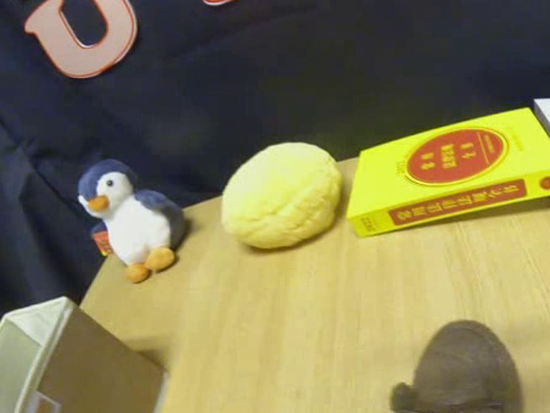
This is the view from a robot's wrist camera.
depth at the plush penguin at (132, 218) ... 62.1 centimeters
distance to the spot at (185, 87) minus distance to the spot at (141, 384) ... 36.3 centimeters
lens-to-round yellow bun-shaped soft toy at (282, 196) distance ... 47.9 centimeters
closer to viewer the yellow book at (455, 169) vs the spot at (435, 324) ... The spot at (435, 324)
